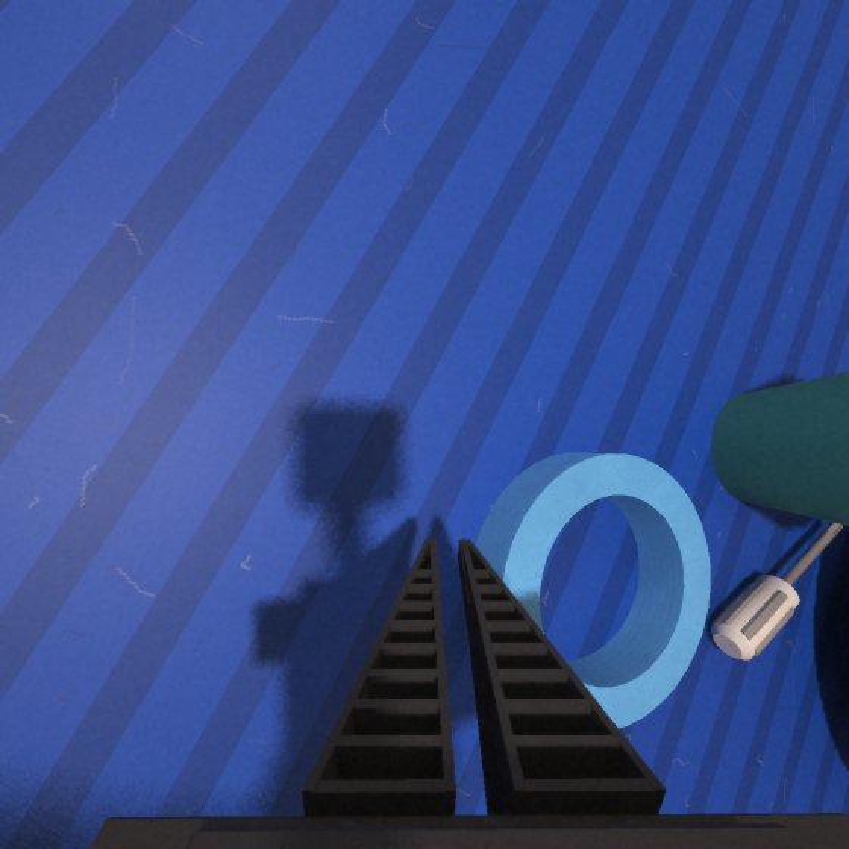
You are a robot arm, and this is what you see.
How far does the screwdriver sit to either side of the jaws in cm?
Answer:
Right: 16.5 cm
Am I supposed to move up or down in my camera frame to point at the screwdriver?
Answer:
Down
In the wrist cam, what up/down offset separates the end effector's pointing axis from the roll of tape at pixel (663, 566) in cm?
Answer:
Down: 5.5 cm
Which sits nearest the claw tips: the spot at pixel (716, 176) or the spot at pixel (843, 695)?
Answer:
The spot at pixel (716, 176)
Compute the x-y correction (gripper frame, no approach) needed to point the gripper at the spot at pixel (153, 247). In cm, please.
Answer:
Left: 9.3 cm, up: 8.0 cm
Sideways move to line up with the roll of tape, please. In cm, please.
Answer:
Right: 10.3 cm
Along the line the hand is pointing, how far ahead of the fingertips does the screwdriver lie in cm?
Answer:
Roughly 6.8 cm
